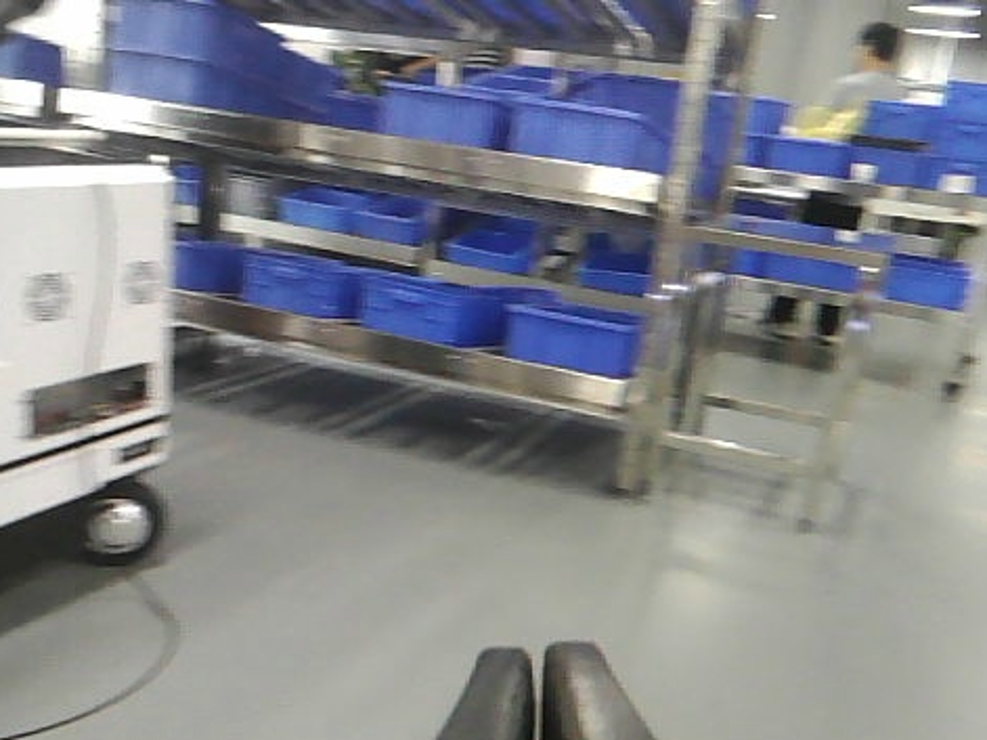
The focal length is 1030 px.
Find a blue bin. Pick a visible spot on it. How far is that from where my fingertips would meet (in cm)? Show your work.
Where the fingertips would meet: at (544, 718), depth ≈ 12.0 cm
Blue bin: at (591, 340), depth ≈ 274.9 cm
Forward = object depth - fingertip depth = 274.9 - 12.0 = 262.9 cm
Right of the fingertips ≈ 13.1 cm
Down from the fingertips ≈ -34.7 cm
Distance = √(forward² + right² + down²) = √(262.9² + 13.1² + (-34.7)²) = 265.5 cm
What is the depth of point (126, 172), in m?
1.95
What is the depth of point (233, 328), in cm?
322.6
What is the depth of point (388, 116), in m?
2.86
